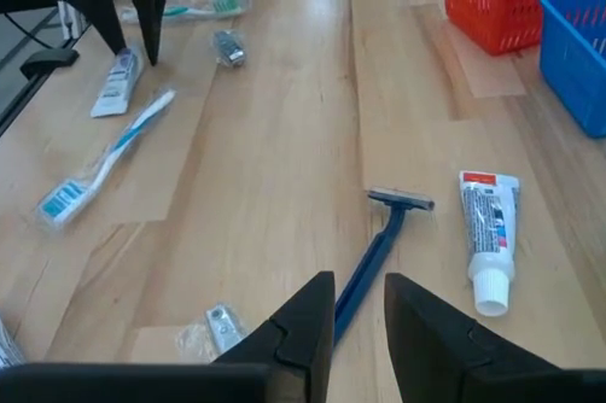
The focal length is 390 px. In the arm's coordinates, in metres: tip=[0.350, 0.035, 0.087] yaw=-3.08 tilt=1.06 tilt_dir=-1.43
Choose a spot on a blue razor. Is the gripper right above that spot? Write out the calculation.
Blue razor: at (367, 261)
Going straight down, the gripper lands at: (378, 394)
Offset right in the image ≈ -0.002 m
Offset up in the image ≈ 0.072 m
Image right, in the arm's axes = (cos(yaw), sin(yaw)) = (cos(-3.08), sin(-3.08)) = (-0.998, -0.062)
Image up, in the arm's axes = (-sin(yaw), cos(yaw)) = (0.062, -0.998)
Move = offset right × image right + offset up × image up = -0.002 × (-0.998, -0.062) + 0.072 × (0.062, -0.998) = (0.006, -0.072) m
Goal = tip + move = (0.350, 0.035) + (0.006, -0.072) = (0.356, -0.037) m
Distance to move = √(0.006² + (-0.072)²) = 0.072 m
Lined up (within 0.02 m)? 0.072 ≥ 0.02, so no
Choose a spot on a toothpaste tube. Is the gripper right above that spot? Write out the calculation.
Toothpaste tube: at (485, 229)
Going straight down, the gripper lands at: (378, 394)
Offset right in the image ≈ 0.065 m
Offset up in the image ≈ 0.078 m
Image right, in the arm's axes = (cos(yaw), sin(yaw)) = (cos(-3.08), sin(-3.08)) = (-0.998, -0.062)
Image up, in the arm's axes = (-sin(yaw), cos(yaw)) = (0.062, -0.998)
Move = offset right × image right + offset up × image up = 0.065 × (-0.998, -0.062) + 0.078 × (0.062, -0.998) = (-0.060, -0.082) m
Goal = tip + move = (0.350, 0.035) + (-0.060, -0.082) = (0.290, -0.047) m
Distance to move = √((-0.060)² + (-0.082)²) = 0.102 m
Lined up (within 0.02 m)? 0.102 ≥ 0.02, so no
